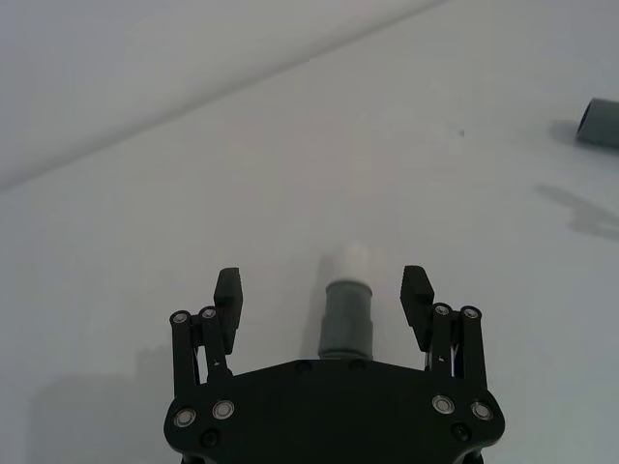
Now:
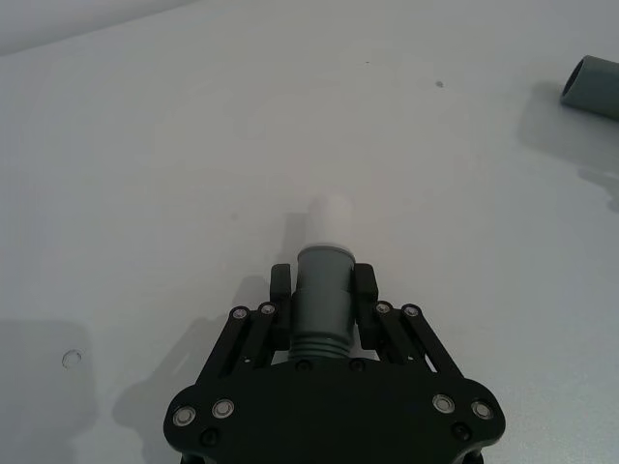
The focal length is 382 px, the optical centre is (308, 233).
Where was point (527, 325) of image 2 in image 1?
[548, 349]
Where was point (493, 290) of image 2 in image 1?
[516, 321]
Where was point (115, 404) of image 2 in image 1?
hidden
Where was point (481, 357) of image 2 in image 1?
[506, 377]
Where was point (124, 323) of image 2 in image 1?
hidden
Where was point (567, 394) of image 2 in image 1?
[588, 408]
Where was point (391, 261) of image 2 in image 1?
hidden
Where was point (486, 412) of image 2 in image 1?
on the gripper
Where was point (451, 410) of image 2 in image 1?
on the gripper
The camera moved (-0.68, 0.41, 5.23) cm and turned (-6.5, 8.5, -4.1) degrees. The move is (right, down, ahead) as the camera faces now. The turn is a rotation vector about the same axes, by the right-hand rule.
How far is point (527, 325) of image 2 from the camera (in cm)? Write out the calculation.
Match in image 1: (548, 349)
Lens distortion: small
With the camera's turn undone = (548, 349) rotated by (6.5, -8.5, 4.1) degrees = (464, 309)
Shift in x = 464 - 527 = -63 px
Pixels from centre = 464 - 308 = 156 px
Depth = (focal length · move right - pixels from centre · move ahead) / shift = (382 · (-0.68) - 156 · 5.23) / (-63) = (-259.76 - 815.88) / (-63) = -1075.64 / (-63) = 17.1 cm
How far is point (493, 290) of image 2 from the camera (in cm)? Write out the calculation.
Match in image 1: (516, 321)
Lens distortion: small
With the camera's turn undone = (516, 321) rotated by (6.5, -8.5, 4.1) degrees = (440, 284)
Shift in x = 440 - 493 = -53 px
Pixels from centre = 440 - 308 = 132 px
Depth = (focal length · move right - pixels from centre · move ahead) / shift = (382 · (-0.68) - 132 · 5.23) / (-53) = (-259.76 - 690.36) / (-53) = -950.12 / (-53) = 17.9 cm
